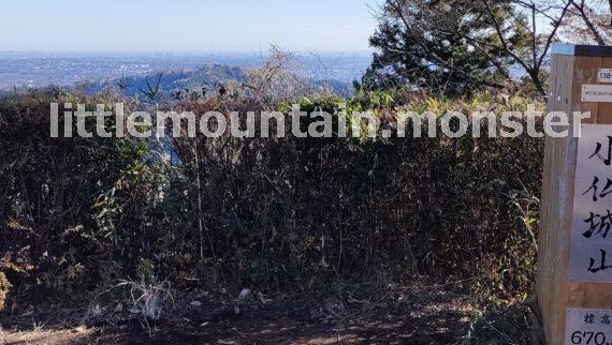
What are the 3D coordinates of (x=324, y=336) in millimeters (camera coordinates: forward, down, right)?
(3780, 1071, 126)

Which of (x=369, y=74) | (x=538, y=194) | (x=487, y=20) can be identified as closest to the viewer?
(x=538, y=194)

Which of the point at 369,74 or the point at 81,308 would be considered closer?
the point at 81,308

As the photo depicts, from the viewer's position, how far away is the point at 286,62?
6090 mm

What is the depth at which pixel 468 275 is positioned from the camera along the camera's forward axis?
4.28 metres

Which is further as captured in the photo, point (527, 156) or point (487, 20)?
point (487, 20)

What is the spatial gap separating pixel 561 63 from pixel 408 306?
7.19 feet

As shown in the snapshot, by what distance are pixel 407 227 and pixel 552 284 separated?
1.63m

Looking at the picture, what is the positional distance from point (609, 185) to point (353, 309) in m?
2.11

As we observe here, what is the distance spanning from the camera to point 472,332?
10.3 feet

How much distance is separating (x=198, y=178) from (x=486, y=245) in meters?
2.19

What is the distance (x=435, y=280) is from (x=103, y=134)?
2.68 meters

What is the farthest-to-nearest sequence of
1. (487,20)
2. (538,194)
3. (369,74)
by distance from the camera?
(487,20) > (369,74) > (538,194)

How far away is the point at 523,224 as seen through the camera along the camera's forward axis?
365 centimetres

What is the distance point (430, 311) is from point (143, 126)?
7.95 ft

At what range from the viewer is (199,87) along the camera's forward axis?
4.42 meters

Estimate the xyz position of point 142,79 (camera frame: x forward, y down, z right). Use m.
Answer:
(4.33, -0.71, -1.25)

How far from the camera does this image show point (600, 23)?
10100 mm

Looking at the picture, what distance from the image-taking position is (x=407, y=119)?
400 cm

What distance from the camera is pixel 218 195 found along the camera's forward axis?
426 cm

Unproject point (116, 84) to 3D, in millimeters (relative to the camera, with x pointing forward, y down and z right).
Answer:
(4208, -660, -1400)

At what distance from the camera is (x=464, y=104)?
13.6 feet

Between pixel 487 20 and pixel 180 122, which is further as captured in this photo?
pixel 487 20
